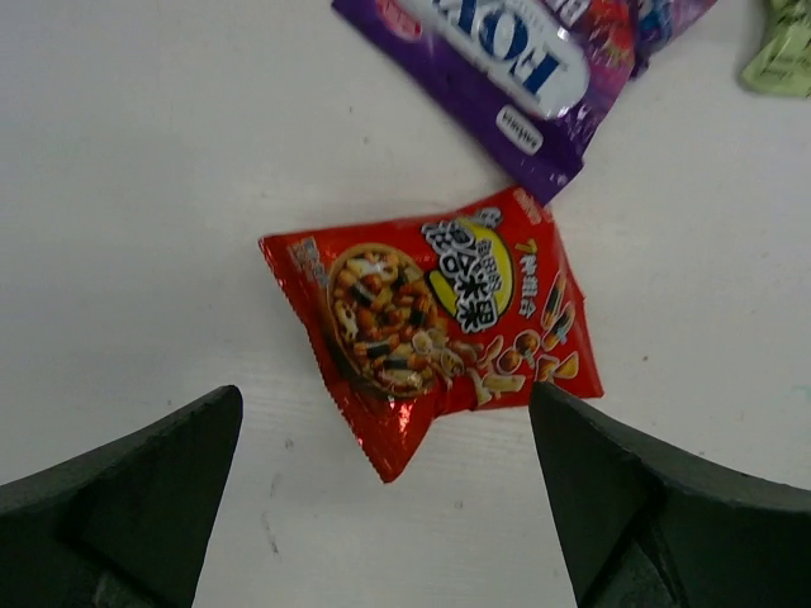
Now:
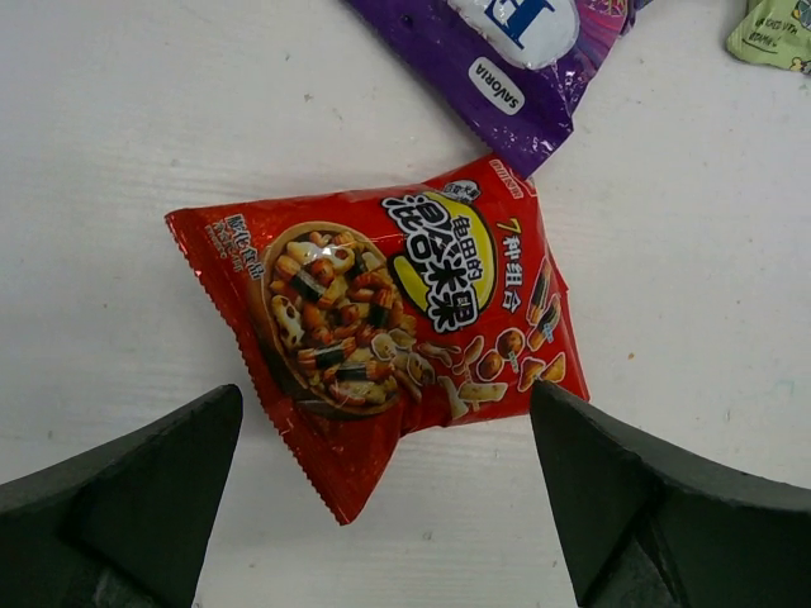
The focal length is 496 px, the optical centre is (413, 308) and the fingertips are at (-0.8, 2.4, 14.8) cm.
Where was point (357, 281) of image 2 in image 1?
[401, 291]
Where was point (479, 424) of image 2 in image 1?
[503, 411]
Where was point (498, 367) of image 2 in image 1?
[516, 363]
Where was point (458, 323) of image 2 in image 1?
[480, 326]
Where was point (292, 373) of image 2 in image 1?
[349, 361]
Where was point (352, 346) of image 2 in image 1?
[396, 342]
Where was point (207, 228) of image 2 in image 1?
[287, 249]
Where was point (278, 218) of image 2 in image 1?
[340, 241]
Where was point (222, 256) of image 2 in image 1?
[298, 270]
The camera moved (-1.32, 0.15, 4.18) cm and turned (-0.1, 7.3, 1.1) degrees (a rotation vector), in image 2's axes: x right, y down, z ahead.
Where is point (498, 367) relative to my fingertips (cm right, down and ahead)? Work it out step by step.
In image 1: (516, 363)
Lens distortion: small
Without the rotation = (516, 363) rotated by (0.1, -7.3, -1.1) degrees = (452, 360)
Shift in x = 452 − 498 = -46 px
Pixels from centre = 452 − 413 = 39 px
Depth = (focal length × move right − pixels from centre × move ahead) ÷ shift = (496 × (-1.32) − 39 × 4.18) ÷ (-46) = (-654.72 − 163.02) ÷ (-46) = -817.74 ÷ (-46) = 17.8 cm
Right of the camera = (x − centre x) × depth ÷ focal length = (498 − 413) × 17.8 ÷ 496 = 3.1 cm
Down from the camera = (y − centre y) × depth ÷ focal length = (367 − 308) × 17.8 ÷ 496 = 2.1 cm
From the fingertips = (right, down, depth) − fingertips = (3.1, 2.1, 17.8) − (-0.8, 2.4, 14.8) = (3.9, -0.3, 3.0) cm
Is that point where the fingertips would close? no
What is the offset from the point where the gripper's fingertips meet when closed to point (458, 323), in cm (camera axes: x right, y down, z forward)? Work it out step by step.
In image 1: (480, 326)
Lens distortion: small
Without the rotation = (480, 326) rotated by (0.1, -7.3, -1.1) degrees = (417, 324)
Shift in x = 417 − 458 = -41 px
Pixels from centre = 417 − 413 = 4 px
Depth = (focal length × move right − pixels from centre × move ahead) ÷ shift = (496 × (-1.32) − 4 × 4.18) ÷ (-41) = (-654.72 − 16.72) ÷ (-41) = -671.44 ÷ (-41) = 16.4 cm
Right of the camera = (x − centre x) × depth ÷ focal length = (458 − 413) × 16.4 ÷ 496 = 1.5 cm
Down from the camera = (y − centre y) × depth ÷ focal length = (323 − 308) × 16.4 ÷ 496 = 0.5 cm
From the fingertips = (right, down, depth) − fingertips = (1.5, 0.5, 16.4) − (-0.8, 2.4, 14.8) = (2.3, -1.9, 1.6) cm
Is that point where the fingertips would close? no
